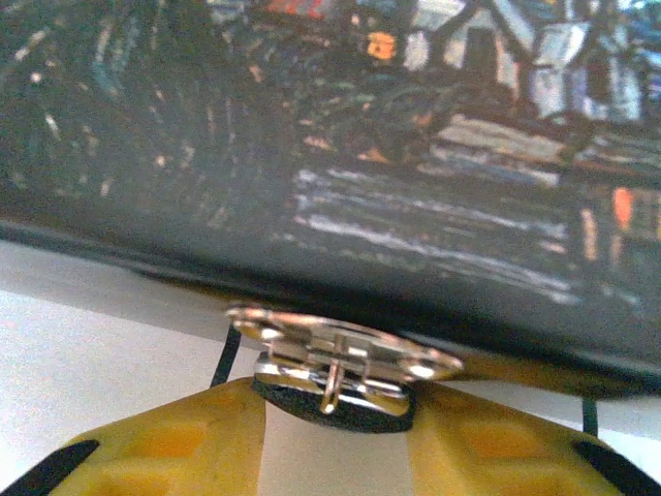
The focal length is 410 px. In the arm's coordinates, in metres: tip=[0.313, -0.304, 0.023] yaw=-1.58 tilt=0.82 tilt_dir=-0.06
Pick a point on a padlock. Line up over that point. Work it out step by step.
Padlock: pixel (336, 371)
Where the gripper would land: (334, 399)
Gap right in the picture: about -0.002 m
Gap up in the picture: about 0.005 m
Picture right, in the arm's axes = (cos(yaw), sin(yaw)) = (cos(-1.58), sin(-1.58)) = (-0.009, -1.000)
Picture up, in the arm's axes = (-sin(yaw), cos(yaw)) = (1.000, -0.009)
Move = gap right * picture right + gap up * picture up = -0.002 * (-0.009, -1.000) + 0.005 * (1.000, -0.009) = (0.005, 0.002) m
Goal = tip + move = (0.313, -0.304) + (0.005, 0.002) = (0.318, -0.302) m
Length of the move = sqrt(0.005^2 + 0.002^2) = 0.005 m
Lined up to begin with (within 0.02 m)? 0.005 < 0.02, so yes
